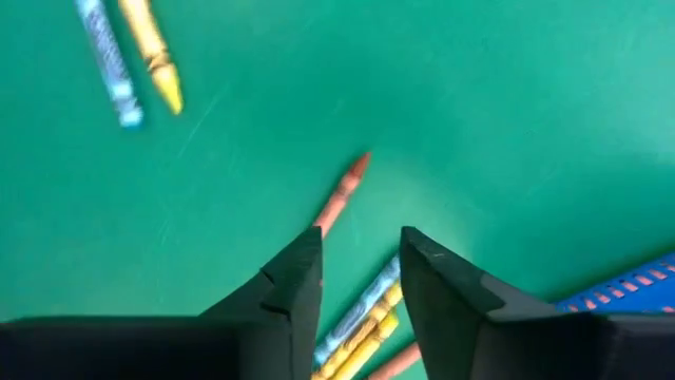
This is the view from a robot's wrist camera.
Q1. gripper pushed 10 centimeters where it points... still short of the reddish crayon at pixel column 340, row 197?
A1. no

